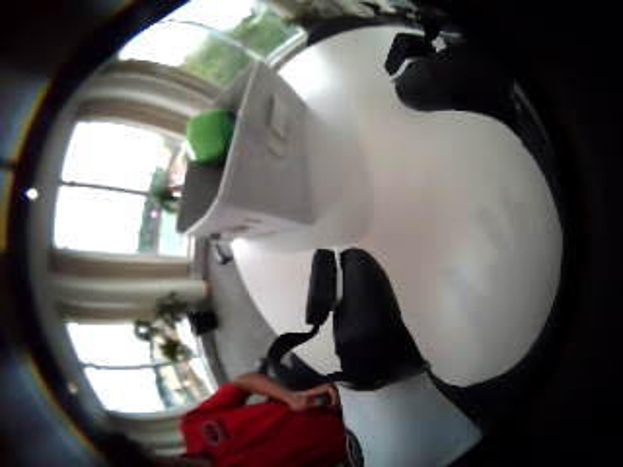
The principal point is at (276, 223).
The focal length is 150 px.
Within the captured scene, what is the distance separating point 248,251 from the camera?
326mm

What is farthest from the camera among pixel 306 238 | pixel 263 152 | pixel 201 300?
pixel 201 300

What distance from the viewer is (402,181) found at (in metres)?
0.148

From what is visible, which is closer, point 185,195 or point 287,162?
point 287,162

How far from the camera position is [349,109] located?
0.204m

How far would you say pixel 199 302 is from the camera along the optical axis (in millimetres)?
1627

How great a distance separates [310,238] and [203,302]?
6.597 ft

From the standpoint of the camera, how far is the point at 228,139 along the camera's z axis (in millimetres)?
267

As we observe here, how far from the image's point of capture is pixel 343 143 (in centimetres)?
20.8

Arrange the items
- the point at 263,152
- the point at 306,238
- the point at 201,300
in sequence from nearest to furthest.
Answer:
the point at 263,152 < the point at 306,238 < the point at 201,300

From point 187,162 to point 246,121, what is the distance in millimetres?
226

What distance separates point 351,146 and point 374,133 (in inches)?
1.67

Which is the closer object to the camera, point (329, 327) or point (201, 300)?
point (329, 327)

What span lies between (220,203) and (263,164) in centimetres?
7.3

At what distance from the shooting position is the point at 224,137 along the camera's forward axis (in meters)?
0.260

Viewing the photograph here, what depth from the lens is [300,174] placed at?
228 millimetres

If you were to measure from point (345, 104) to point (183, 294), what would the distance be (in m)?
2.109

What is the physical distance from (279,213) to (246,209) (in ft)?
0.156

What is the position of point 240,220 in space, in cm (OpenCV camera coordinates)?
(-4.5, -0.4, 18.3)

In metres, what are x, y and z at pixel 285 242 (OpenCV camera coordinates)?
(0.015, 0.032, 0.261)

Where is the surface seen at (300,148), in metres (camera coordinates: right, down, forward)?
(0.041, -0.129, 0.240)

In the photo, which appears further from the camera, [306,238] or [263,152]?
[306,238]

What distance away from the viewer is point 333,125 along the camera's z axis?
22.3 cm
